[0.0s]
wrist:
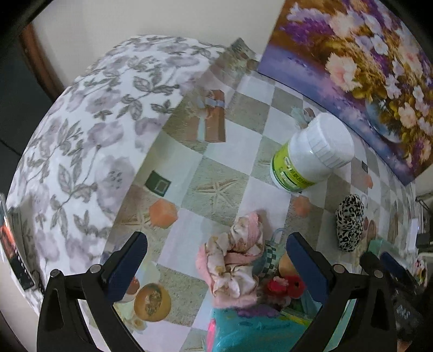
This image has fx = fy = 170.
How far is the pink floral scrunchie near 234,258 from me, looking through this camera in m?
0.149
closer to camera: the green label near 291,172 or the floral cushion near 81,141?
green label
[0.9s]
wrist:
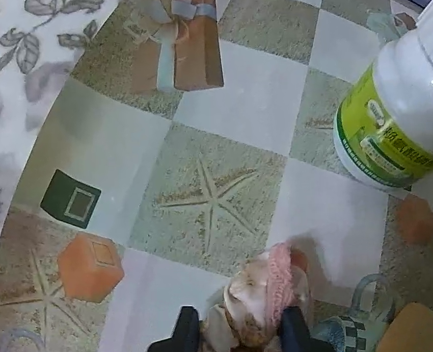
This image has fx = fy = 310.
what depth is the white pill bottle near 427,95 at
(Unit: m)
0.090
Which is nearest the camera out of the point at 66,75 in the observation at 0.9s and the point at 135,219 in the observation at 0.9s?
point at 135,219 in the observation at 0.9s
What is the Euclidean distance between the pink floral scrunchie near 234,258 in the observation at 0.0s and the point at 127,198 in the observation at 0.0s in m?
0.121
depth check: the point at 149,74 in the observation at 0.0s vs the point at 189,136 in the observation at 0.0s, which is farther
point at 149,74 in the observation at 0.0s
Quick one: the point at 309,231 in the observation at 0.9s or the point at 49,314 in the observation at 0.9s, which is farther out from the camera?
point at 309,231 in the observation at 0.9s
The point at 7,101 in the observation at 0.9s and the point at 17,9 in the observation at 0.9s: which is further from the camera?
point at 17,9 in the observation at 0.9s
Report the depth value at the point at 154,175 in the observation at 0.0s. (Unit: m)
0.170
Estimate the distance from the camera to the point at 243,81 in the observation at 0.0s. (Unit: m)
0.252
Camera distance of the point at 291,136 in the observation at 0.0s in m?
0.230
